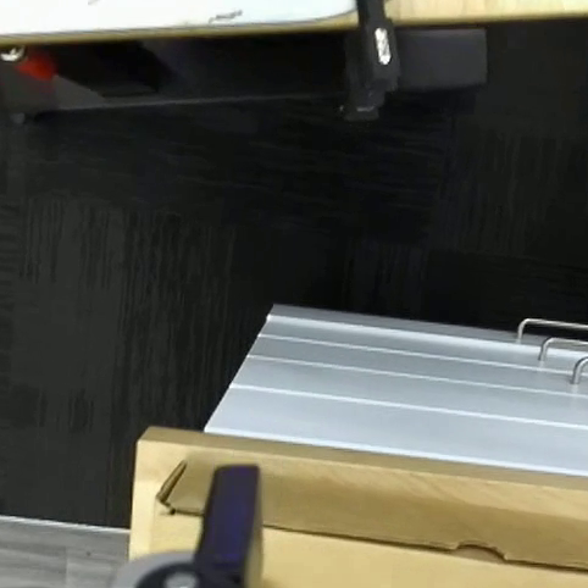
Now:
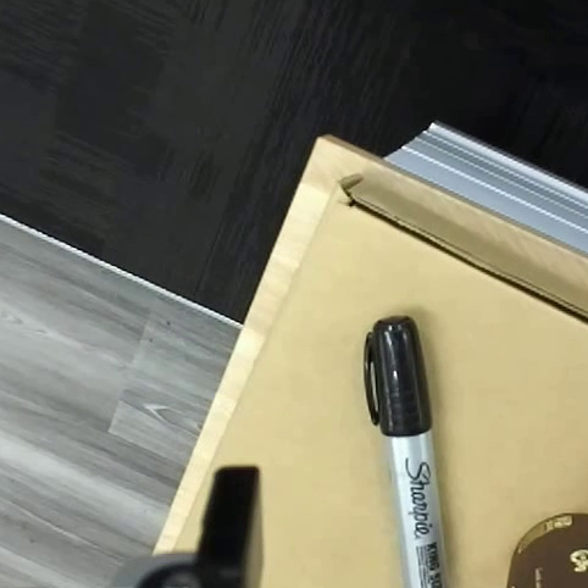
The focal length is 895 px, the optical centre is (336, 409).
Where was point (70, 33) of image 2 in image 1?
out of view
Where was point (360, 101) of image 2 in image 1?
[203, 302]
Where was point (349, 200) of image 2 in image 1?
[169, 510]
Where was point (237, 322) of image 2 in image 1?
hidden
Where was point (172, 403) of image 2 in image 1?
out of view
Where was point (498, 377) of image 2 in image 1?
out of view
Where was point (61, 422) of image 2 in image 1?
out of view
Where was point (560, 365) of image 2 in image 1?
[393, 587]
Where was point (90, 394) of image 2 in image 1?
out of view
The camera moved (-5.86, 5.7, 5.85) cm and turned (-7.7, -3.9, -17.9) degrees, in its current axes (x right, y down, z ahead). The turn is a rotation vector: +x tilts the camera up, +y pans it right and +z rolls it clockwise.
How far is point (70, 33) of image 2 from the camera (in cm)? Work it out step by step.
In image 1: out of view, so can't triangulate
Estimated depth: about 130.8 cm
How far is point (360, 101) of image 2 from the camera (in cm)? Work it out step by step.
In image 1: (203, 302)
Lens distortion: small
With the camera's turn undone = (203, 302) rotated by (7.7, 3.9, 17.9) degrees = (320, 153)
Parallax in y = 153 - 101 = 52 px
Pixels from centre = 153 - 409 = -256 px
Depth = (focal length * move down - pixels from centre * move ahead) / parallax = (895 * 5.7 - (-256) * 5.85) / 52 = (5101.5 - (-1497.6)) / 52 = 6599.1 / 52 = 126.9 cm
